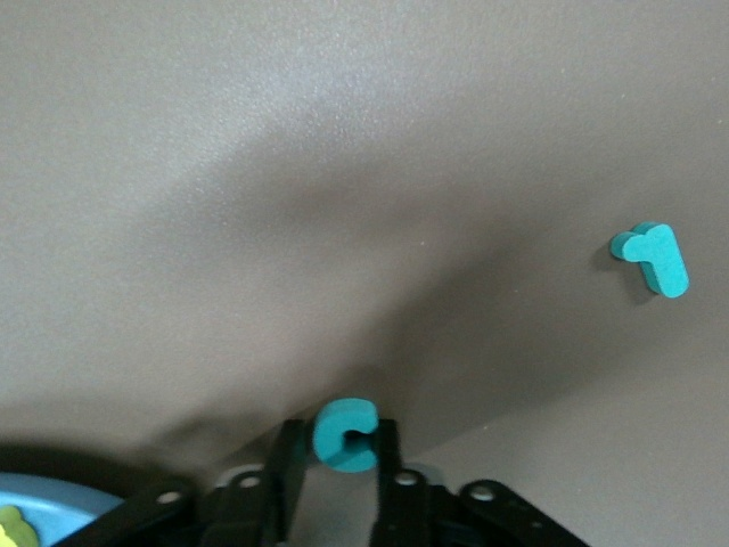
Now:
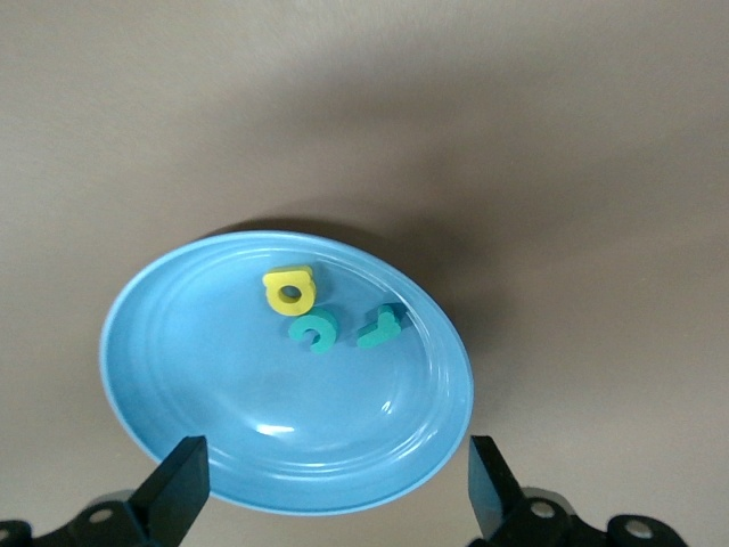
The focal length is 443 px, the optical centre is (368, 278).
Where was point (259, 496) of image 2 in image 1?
out of view
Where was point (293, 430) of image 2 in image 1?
out of view
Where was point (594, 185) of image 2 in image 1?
[361, 326]
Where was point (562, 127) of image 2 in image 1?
[285, 262]
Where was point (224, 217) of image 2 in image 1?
out of view
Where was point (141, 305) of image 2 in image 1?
out of view
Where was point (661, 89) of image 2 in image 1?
[396, 193]
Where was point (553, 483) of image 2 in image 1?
out of view
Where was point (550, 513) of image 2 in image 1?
on the gripper
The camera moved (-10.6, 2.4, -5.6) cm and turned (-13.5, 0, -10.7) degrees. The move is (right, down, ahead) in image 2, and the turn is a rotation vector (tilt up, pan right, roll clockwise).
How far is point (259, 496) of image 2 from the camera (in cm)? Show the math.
In image 1: out of view, so can't triangulate
Estimated depth ≈ 28.2 cm
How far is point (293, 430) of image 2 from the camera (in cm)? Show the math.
In image 1: out of view, so can't triangulate
Estimated depth ≈ 27.3 cm
